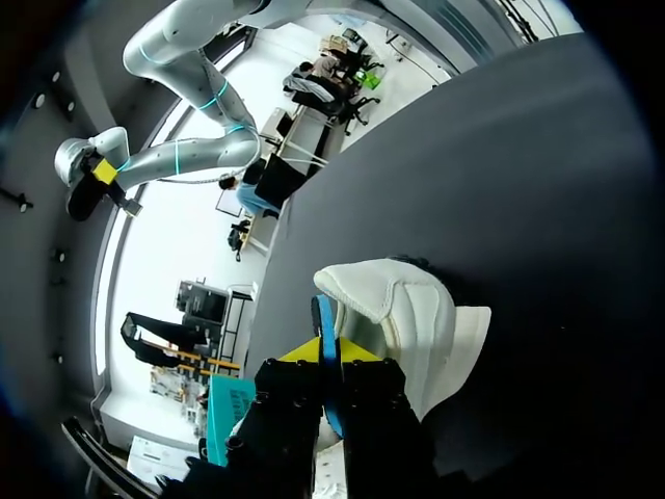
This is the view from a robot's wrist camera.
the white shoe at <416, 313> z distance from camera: 11.1 cm.
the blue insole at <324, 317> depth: 11.4 cm.
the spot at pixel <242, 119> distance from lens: 46.5 cm.
